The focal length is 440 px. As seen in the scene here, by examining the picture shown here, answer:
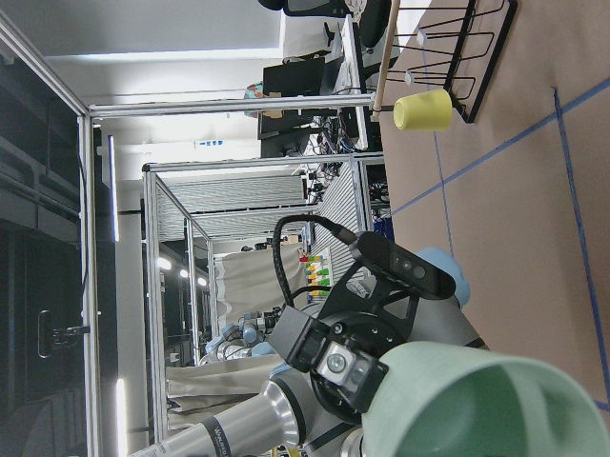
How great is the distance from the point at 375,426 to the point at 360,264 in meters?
0.172

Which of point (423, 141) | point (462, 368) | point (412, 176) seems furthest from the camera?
point (412, 176)

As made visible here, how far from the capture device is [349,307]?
0.360 m

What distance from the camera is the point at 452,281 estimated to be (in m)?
0.358

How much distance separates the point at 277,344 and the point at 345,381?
0.207ft

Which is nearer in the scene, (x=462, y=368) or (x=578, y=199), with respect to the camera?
(x=462, y=368)

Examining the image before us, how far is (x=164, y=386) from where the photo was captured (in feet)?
5.666

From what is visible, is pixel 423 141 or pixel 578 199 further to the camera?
pixel 423 141

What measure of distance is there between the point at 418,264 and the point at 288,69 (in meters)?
2.031

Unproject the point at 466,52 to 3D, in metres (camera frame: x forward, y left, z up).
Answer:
(0.845, -0.308, 0.335)

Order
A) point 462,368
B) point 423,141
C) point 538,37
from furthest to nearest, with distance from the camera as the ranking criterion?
point 423,141
point 538,37
point 462,368

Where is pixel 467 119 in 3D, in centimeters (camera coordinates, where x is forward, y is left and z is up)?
(85.6, -31.3, 20.9)

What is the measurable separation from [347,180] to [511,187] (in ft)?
4.656

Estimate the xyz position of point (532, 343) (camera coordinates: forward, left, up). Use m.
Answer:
(0.727, -0.373, -0.192)

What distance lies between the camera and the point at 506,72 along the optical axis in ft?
2.384

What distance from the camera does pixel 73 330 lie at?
1.209 meters

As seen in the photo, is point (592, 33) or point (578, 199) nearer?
point (592, 33)

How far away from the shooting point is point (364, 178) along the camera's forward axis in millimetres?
2053

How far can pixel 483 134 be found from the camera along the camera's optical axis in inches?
32.07

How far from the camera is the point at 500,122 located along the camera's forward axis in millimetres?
759

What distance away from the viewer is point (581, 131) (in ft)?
1.888

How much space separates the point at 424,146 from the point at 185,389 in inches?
52.35

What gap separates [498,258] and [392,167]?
1.999ft
